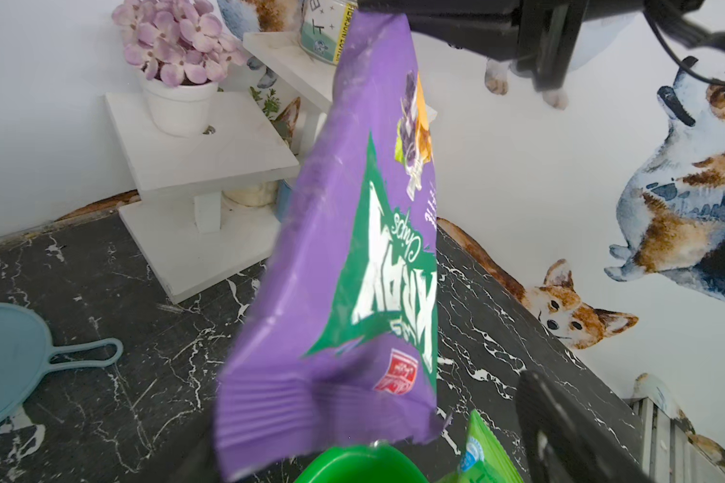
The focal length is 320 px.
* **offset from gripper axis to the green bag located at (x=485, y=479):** 6 cm right and 14 cm down
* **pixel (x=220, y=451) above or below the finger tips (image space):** below
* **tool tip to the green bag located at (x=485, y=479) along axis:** 4 cm
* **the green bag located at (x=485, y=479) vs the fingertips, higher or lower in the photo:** lower
